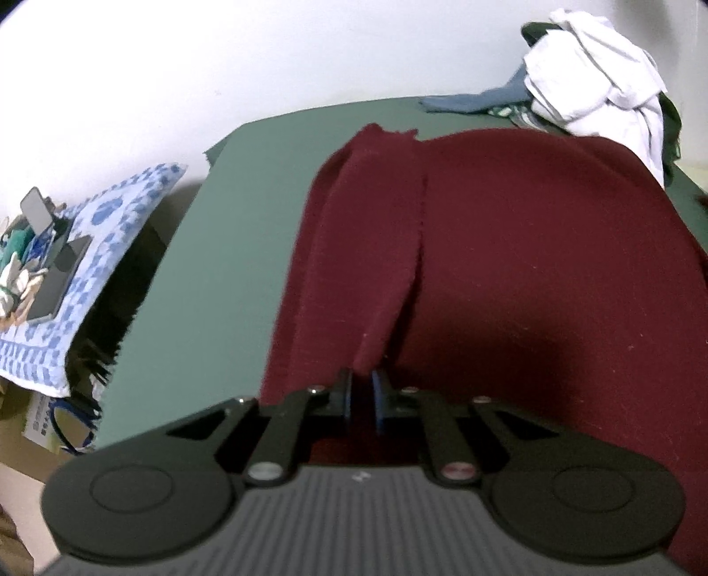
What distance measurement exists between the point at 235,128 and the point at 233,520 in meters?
0.67

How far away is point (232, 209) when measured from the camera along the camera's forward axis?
348 millimetres

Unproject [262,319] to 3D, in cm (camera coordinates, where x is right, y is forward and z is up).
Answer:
(-7.7, 24.1, -1.8)

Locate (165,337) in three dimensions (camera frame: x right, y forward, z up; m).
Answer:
(-0.168, 0.239, -0.036)

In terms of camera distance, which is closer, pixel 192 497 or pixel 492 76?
pixel 192 497

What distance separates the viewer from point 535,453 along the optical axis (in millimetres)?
62

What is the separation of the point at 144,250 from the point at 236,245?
1.366ft

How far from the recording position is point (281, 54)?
0.46m

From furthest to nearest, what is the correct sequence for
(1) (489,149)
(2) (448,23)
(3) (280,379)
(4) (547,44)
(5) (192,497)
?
(2) (448,23) > (4) (547,44) > (1) (489,149) > (3) (280,379) > (5) (192,497)

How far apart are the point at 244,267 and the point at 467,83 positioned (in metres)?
0.55

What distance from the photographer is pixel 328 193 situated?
0.30 m

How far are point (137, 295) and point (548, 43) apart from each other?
827 mm

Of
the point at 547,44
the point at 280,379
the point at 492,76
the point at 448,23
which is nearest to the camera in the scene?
the point at 280,379

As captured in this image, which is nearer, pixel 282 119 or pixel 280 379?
pixel 280 379

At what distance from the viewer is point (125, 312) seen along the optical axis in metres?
0.47

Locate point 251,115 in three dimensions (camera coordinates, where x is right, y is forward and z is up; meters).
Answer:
(-0.219, 0.540, 0.348)

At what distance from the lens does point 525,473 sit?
0.06m

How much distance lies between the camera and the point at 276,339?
0.21 metres

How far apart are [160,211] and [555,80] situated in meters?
0.84

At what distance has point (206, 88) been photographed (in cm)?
48.0

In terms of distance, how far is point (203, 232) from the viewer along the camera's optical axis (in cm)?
32.8

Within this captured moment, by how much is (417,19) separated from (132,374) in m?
0.65
